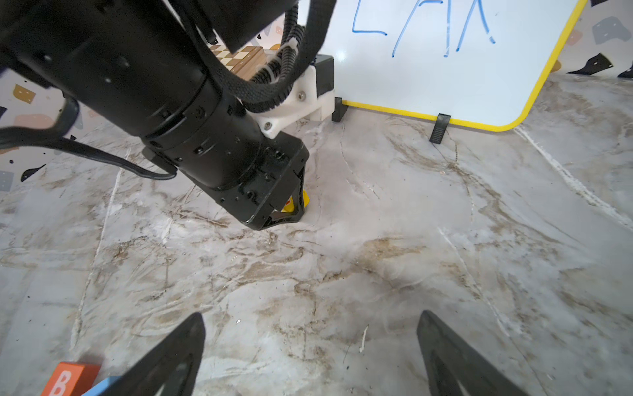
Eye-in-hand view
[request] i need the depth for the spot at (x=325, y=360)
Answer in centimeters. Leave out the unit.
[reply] 17.4
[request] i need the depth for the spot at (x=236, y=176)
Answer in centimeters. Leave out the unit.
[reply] 14.7
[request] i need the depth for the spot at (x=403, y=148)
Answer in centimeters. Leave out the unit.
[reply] 27.9
